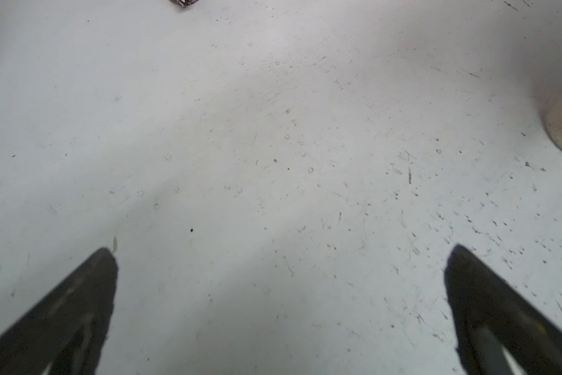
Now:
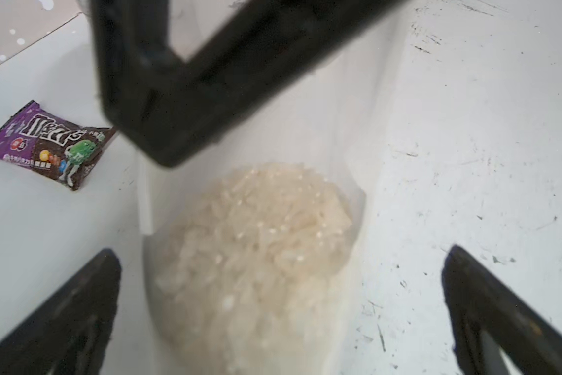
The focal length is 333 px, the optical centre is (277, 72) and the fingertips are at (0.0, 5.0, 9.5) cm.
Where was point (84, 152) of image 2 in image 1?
out of view
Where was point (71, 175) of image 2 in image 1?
out of view
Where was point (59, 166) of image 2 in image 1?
out of view
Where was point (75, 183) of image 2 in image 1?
[186, 1]
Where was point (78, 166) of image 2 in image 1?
out of view
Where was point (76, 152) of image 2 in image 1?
out of view
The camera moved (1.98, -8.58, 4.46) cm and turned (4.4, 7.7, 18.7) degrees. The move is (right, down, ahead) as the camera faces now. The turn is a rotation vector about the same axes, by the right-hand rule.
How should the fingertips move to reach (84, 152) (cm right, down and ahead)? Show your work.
Match in image 1: out of view, so can't triangulate
Depth by eye ≈ 28.2 cm
Right of the camera ≈ -16.4 cm
Down from the camera ≈ 6.4 cm
From the fingertips = (right, down, depth) - fingertips = (-16.4, 6.4, 28.2) - (0.0, 5.0, 9.5) = (-16.4, 1.4, 18.7) cm
Between the fingers? no
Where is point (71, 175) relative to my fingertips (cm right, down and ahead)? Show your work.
Match in image 1: out of view, so can't triangulate
Depth by eye ≈ 27.1 cm
Right of the camera ≈ -16.8 cm
Down from the camera ≈ 7.9 cm
From the fingertips = (right, down, depth) - fingertips = (-16.8, 7.9, 27.1) - (0.0, 5.0, 9.5) = (-16.8, 2.9, 17.6) cm
Between the fingers? no
